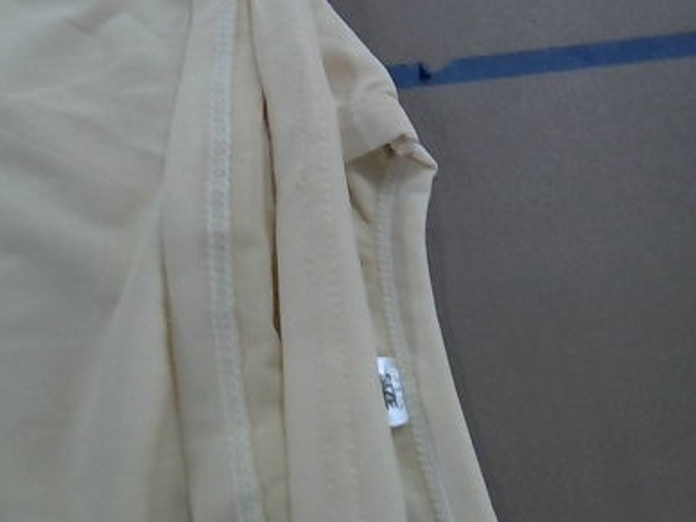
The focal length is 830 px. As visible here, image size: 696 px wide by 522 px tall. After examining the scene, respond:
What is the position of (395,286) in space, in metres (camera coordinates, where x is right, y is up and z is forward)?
(0.014, -0.008, 0.252)

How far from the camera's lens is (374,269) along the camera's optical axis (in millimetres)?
255

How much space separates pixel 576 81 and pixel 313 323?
0.126 m

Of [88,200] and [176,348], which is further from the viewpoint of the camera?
[88,200]

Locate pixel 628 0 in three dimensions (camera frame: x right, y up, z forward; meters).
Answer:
(0.100, 0.093, 0.295)

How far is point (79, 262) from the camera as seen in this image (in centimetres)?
25.7

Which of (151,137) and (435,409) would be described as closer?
(435,409)

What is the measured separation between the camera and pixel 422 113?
0.281 meters

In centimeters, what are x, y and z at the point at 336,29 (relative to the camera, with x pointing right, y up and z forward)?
(-0.4, 8.0, 28.4)

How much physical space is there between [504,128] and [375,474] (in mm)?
123

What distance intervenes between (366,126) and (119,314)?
0.324 feet

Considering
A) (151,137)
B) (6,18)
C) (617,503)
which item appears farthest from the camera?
(6,18)

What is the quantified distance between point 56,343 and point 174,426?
0.045 m

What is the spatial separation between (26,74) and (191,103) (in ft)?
0.209

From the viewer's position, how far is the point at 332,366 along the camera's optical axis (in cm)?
23.6

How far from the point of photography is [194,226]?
0.835 ft

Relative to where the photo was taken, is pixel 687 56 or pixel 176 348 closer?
pixel 176 348

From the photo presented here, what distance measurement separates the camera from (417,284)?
0.252 meters

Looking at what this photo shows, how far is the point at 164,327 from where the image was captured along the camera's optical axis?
0.247 meters

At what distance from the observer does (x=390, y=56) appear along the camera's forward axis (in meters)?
0.292

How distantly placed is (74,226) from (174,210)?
3.3 centimetres

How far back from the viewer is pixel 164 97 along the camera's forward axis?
0.281 metres

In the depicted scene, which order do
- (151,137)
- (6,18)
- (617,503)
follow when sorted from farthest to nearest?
(6,18) > (151,137) > (617,503)
